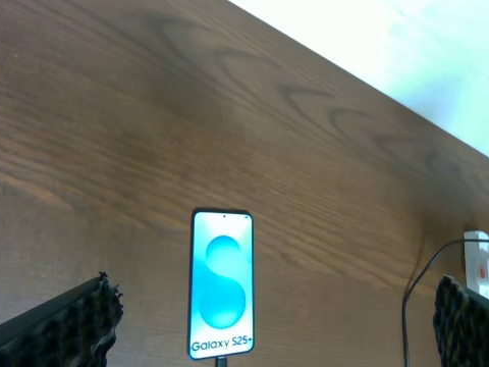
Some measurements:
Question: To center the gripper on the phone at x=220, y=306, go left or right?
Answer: left

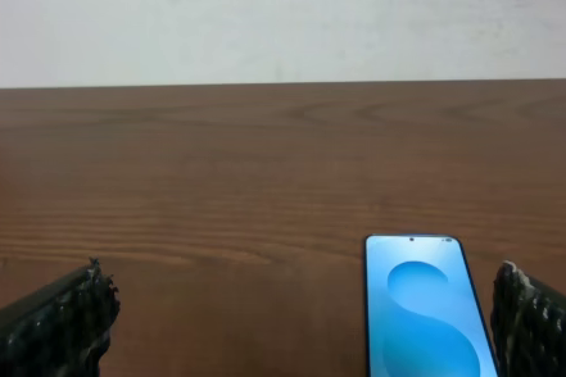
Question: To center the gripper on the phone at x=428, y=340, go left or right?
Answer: right

